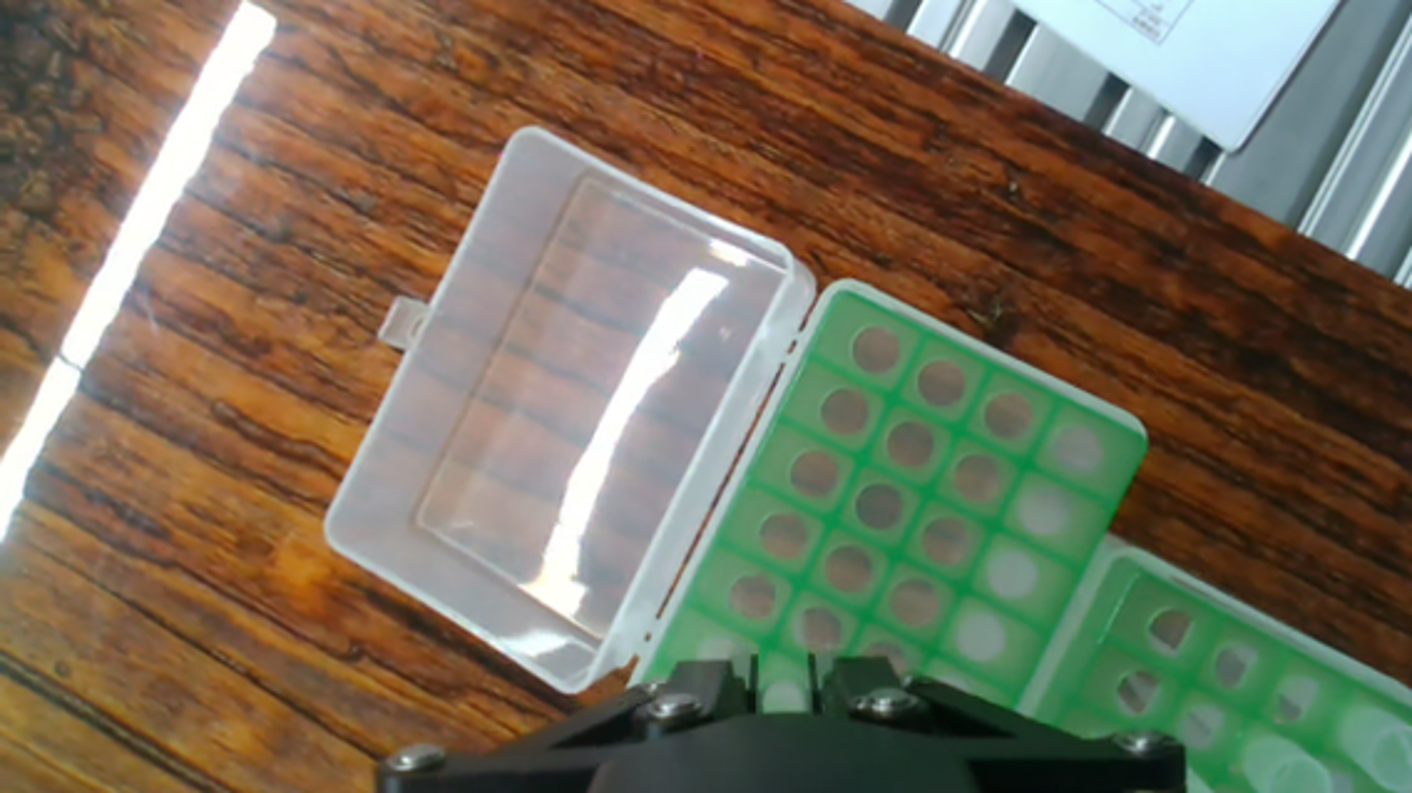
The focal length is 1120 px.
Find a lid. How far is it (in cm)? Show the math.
Position in the image: (600, 339)
Edge pixels: (449, 616), (660, 193)
Span in pixels = √((660 - 449)² + (616 - 193)²) = 473 px
Real span ≈ 16.2 cm
Distance from the camera = focal length · real span / span in pixels = 1120 · 16.2 / 473 = 38.4 cm
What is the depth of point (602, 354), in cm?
40.2
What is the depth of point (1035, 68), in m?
0.402
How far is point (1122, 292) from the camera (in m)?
0.404
